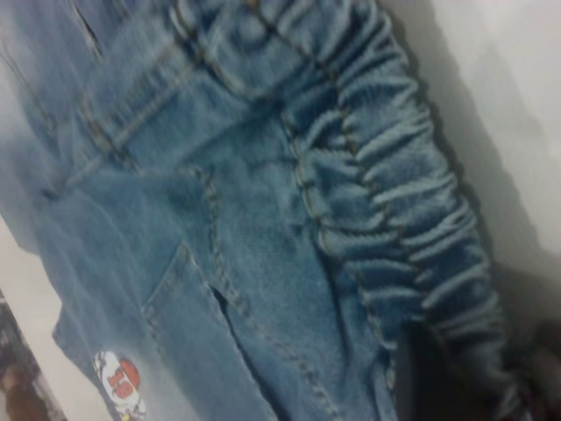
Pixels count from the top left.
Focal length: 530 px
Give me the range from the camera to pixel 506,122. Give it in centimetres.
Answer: Somewhere near 10.8 centimeters.
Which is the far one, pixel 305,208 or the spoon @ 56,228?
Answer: There isn't a spoon in this view.
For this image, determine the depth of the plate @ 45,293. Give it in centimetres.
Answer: The camera can't see the plate from here.
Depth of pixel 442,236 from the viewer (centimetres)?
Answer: Somewhere near 12.3 centimeters.
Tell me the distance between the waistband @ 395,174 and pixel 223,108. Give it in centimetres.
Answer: About 5.5 centimeters.
